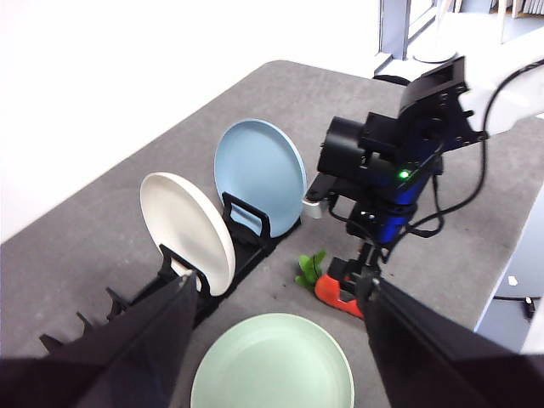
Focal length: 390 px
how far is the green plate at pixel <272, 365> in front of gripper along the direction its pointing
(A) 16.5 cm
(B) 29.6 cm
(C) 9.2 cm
B
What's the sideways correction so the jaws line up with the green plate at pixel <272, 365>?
left by 0.8 cm
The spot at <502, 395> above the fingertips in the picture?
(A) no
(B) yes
A
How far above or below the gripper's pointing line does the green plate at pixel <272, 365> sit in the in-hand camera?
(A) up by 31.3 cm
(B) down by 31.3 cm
B
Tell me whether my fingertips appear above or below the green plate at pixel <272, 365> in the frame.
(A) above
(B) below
A
